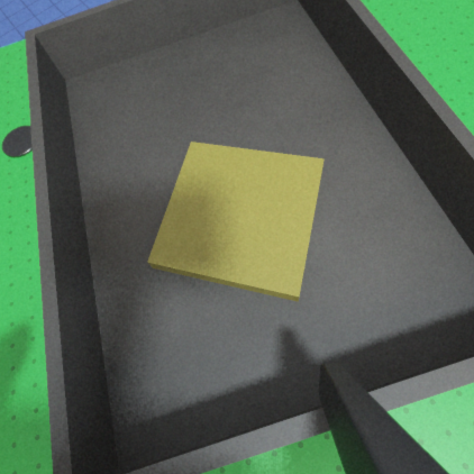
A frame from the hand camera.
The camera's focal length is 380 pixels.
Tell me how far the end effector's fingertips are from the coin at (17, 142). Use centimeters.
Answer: Approximately 18.0 centimeters.
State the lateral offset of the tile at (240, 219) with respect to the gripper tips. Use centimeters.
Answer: My estimate is 3.2 centimeters to the right.
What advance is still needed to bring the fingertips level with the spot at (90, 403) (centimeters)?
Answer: The spot at (90, 403) is 2.3 centimeters ahead.
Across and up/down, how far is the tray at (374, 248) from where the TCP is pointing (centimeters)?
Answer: 8.8 centimeters to the right and 1.5 centimeters up in the gripper's frame.
